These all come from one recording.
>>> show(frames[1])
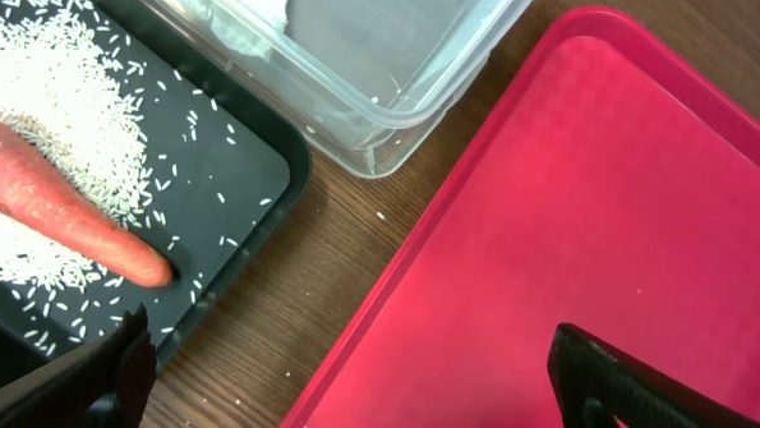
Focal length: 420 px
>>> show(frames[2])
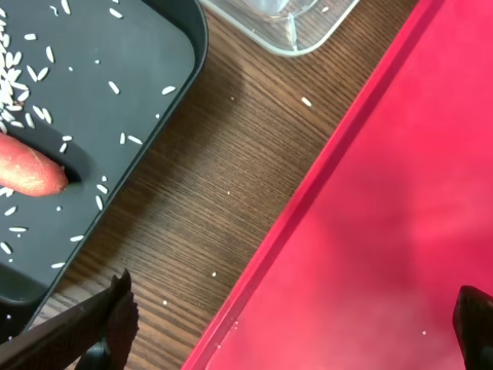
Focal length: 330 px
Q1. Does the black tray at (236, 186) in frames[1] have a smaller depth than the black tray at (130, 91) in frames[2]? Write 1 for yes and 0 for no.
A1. 0

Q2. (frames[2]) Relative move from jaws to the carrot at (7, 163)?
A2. 124 millimetres to the left / 18 millimetres up / 62 millimetres forward.

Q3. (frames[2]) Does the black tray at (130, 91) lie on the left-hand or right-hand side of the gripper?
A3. Left.

